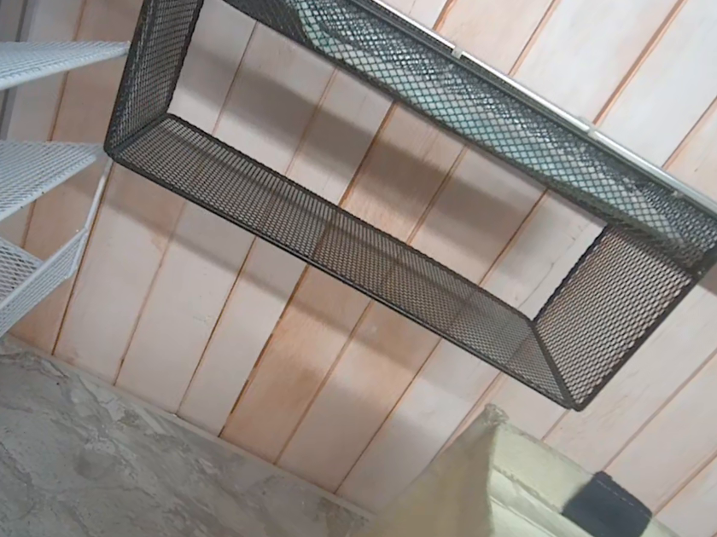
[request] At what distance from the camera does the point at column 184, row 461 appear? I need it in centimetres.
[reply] It's about 50.0 cm away.
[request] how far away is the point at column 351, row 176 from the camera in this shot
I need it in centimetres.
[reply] Close to 46.8 cm.
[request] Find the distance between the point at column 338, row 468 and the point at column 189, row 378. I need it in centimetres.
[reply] Roughly 17.3 cm in a straight line.
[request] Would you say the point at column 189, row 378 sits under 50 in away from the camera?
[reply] yes
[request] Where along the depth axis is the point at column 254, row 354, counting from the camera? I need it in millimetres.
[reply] Its depth is about 534 mm.
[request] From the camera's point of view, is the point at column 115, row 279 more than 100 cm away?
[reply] no
